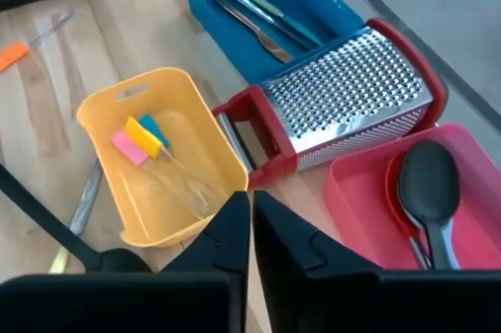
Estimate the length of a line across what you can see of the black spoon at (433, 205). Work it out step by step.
Real size ≈ 6.3 cm
Opposite edges: (401, 205), (458, 205)
Size in the image = 458 − 401 = 57 px
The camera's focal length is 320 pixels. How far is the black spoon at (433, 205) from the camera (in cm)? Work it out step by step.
Distance from the camera = focal length × real size ÷ size in the image = 320 × 6.3 ÷ 57 = 35.4 cm
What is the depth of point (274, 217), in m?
0.082
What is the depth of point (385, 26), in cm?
38.4
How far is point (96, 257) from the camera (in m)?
0.371
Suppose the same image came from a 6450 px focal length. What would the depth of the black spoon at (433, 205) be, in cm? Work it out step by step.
Distance from the camera = focal length × real size ÷ size in the image = 6450 × 6.3 ÷ 57 = 712.9 cm
